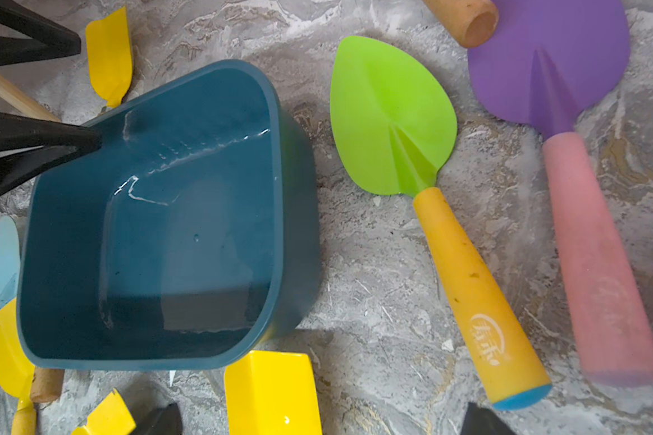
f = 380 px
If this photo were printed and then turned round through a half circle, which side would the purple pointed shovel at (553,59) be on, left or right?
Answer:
left
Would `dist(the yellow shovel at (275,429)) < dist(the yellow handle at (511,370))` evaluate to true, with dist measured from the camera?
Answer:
no
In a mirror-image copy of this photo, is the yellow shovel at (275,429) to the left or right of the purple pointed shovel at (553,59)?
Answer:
right
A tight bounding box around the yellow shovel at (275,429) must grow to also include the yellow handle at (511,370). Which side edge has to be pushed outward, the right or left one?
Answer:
right
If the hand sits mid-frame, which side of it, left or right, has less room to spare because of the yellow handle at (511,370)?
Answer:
right
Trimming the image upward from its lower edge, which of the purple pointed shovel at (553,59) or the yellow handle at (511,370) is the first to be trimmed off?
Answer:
the yellow handle
